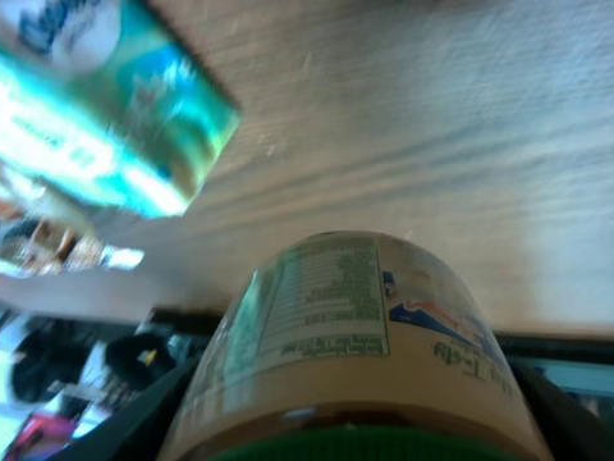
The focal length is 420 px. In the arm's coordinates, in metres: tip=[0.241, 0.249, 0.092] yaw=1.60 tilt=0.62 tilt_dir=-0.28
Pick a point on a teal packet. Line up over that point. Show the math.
Teal packet: pixel (94, 104)
Where the gripper would land: (428, 95)
Error right in the image ≈ -0.097 m
Error up in the image ≈ 0.014 m (measured in the arm's xy plane; from this camera angle, the point appears below the landing spot)
Image right, in the arm's axes = (cos(yaw), sin(yaw)) = (cos(1.60), sin(1.60)) = (-0.029, 1.000)
Image up, in the arm's axes = (-sin(yaw), cos(yaw)) = (-1.000, -0.029)
Move = error right × image right + error up × image up = -0.097 × (-0.029, 1.000) + 0.014 × (-1.000, -0.029) = (-0.011, -0.097) m
Goal = tip + move = (0.241, 0.249) + (-0.011, -0.097) = (0.230, 0.152) m
Distance to move = √((-0.011)² + (-0.097)²) = 0.098 m
Already lined up (within 0.02 m)? 0.098 ≥ 0.02, so no
